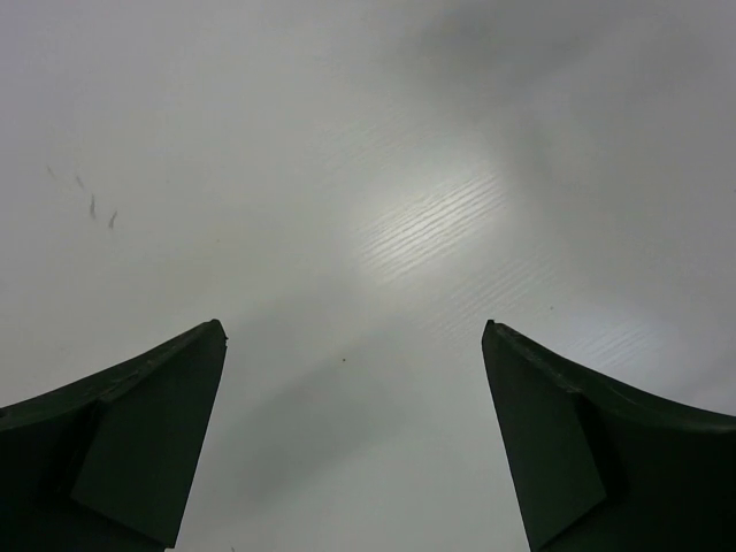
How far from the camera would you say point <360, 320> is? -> Roughly 33.8 cm.
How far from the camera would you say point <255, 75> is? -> Roughly 33.5 cm.
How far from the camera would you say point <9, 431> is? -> Roughly 6.3 cm.
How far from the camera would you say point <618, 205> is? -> Roughly 34.8 cm.
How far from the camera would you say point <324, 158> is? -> Roughly 33.7 cm.
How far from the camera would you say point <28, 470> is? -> Roughly 6.5 cm.
